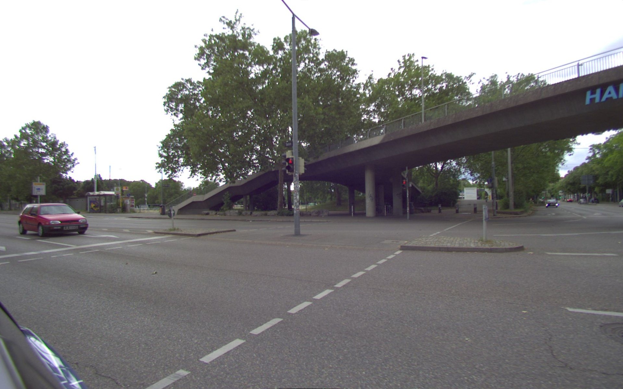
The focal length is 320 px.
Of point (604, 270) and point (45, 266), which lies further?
point (45, 266)

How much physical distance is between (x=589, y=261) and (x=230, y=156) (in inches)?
931

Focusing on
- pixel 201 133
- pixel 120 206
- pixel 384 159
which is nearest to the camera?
pixel 384 159

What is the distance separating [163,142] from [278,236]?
107 ft

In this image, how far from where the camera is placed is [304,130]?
75.2ft

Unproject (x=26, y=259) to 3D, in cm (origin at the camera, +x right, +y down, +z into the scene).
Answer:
(-763, 175, 882)

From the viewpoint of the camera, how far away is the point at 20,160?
169 feet

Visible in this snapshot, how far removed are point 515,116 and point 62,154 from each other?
6328cm

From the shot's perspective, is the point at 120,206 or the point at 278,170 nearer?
the point at 278,170

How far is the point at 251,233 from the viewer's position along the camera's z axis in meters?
14.3

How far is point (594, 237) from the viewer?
10.9 m

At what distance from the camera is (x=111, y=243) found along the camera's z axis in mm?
11610

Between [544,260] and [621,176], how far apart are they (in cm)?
10285

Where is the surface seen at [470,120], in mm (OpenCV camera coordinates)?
(9258, -4027, 18301)

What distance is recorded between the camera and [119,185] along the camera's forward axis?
153ft

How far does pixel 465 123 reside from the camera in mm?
18591

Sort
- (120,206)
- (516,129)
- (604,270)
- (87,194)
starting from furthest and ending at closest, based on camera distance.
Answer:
(87,194)
(120,206)
(516,129)
(604,270)

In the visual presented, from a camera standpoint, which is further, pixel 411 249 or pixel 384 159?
pixel 384 159

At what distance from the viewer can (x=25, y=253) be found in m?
9.78

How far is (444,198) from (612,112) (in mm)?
34928

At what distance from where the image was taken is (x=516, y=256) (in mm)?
7583

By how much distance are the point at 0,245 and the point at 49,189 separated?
4706 cm

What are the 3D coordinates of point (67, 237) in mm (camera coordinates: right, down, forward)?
(-10390, 1860, 14069)
